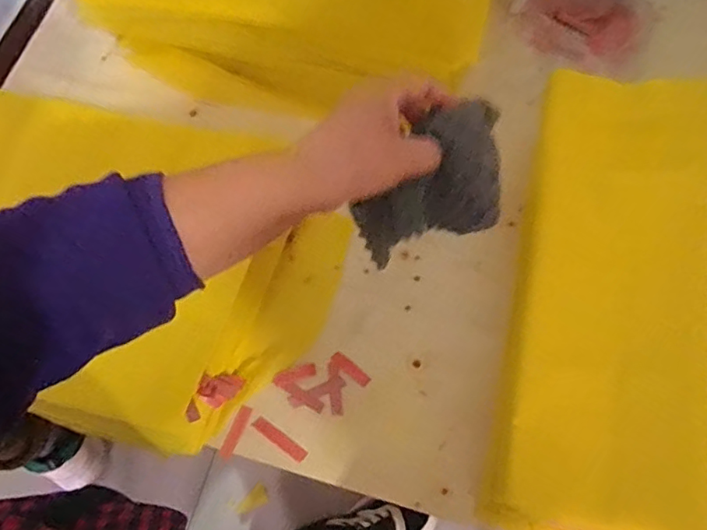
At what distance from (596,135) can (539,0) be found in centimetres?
19.7

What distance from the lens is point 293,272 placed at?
510mm

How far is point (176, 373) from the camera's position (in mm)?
432

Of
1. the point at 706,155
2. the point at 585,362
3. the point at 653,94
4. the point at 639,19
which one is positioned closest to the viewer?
the point at 585,362

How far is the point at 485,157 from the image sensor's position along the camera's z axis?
14.16 inches

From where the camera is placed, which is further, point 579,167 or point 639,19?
point 639,19

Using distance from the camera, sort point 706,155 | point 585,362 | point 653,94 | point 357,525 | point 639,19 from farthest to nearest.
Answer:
point 357,525 → point 639,19 → point 653,94 → point 706,155 → point 585,362

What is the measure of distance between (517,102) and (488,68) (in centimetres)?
4.8

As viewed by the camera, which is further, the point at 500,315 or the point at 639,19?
the point at 639,19

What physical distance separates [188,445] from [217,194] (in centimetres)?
23.9

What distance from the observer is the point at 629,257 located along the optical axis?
0.40 m

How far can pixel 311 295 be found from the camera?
51.0 centimetres

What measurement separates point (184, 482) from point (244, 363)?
18.59 inches

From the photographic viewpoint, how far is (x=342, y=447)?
0.46 meters

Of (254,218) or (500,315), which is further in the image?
(500,315)

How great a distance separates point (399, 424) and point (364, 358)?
65 millimetres

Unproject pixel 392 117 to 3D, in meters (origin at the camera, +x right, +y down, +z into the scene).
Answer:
(0.025, -0.094, 0.348)

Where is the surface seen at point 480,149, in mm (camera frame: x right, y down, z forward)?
(84, -75, 359)

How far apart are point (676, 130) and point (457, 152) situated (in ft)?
0.68

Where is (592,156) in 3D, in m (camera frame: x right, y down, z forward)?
(0.196, -0.088, 0.445)

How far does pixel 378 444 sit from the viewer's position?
0.46m

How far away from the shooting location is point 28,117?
54.2cm

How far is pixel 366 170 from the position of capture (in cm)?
34.4
